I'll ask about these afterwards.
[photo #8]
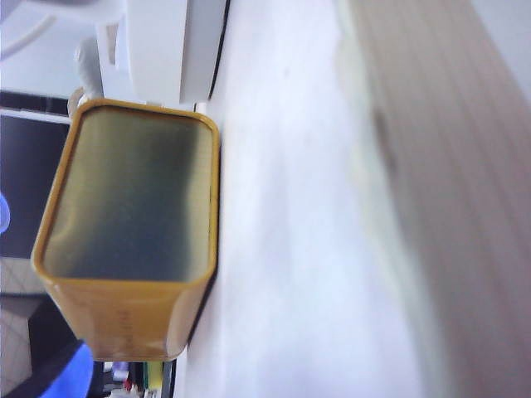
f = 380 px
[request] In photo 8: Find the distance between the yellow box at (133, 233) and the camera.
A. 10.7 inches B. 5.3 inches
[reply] B. 5.3 inches
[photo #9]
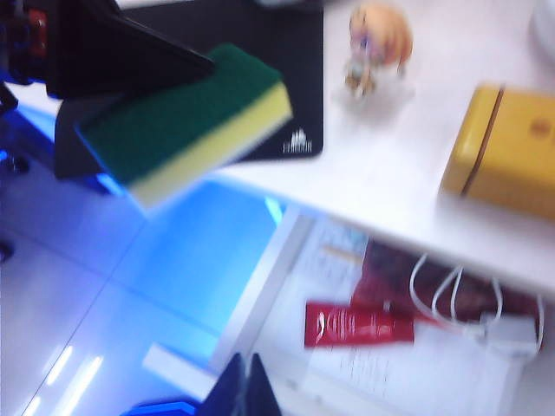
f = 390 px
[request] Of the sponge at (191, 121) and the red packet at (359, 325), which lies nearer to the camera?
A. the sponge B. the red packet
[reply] A. the sponge
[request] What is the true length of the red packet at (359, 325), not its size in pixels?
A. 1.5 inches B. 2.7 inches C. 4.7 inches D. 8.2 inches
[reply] C. 4.7 inches
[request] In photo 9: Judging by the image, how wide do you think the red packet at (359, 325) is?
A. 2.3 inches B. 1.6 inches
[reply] B. 1.6 inches
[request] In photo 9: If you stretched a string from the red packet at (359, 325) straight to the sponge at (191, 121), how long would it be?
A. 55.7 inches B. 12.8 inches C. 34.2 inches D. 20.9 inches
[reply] B. 12.8 inches
